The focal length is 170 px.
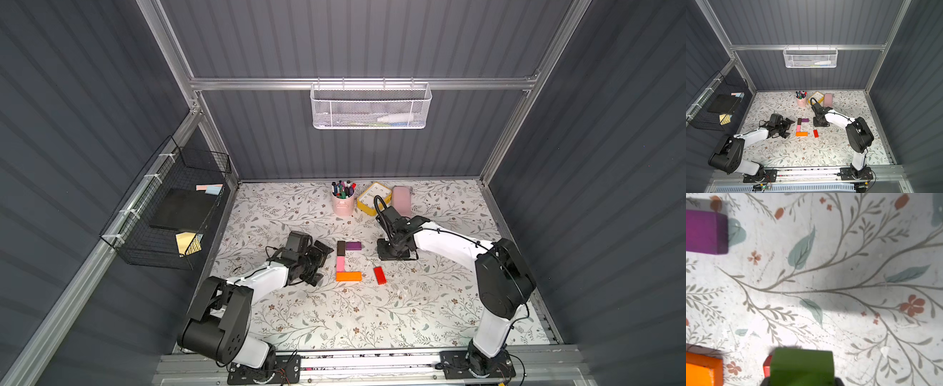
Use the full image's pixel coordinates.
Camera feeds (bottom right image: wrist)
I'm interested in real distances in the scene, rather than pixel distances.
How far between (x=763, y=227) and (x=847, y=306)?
0.087m

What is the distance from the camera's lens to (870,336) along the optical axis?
0.140 metres

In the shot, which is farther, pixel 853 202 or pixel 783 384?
pixel 853 202

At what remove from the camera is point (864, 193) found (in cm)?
12.0

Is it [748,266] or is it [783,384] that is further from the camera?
[748,266]

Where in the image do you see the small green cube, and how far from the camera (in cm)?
(803, 382), 8.0 cm

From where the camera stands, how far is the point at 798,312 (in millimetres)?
143

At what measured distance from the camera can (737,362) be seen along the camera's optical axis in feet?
0.527

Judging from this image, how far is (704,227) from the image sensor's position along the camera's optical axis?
12.2 cm

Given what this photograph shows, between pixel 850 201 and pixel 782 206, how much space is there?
49 mm

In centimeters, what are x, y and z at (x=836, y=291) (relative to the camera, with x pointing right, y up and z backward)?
(1.7, -0.2, -13.6)

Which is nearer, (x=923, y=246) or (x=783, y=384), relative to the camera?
(x=783, y=384)

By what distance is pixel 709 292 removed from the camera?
149 millimetres

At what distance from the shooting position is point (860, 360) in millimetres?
145

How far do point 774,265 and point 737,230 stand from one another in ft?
0.129

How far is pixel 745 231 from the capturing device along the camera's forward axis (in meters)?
0.134

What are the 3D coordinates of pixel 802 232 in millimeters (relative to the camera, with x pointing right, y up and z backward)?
(-10, 40, -130)

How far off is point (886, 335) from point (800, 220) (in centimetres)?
10.5
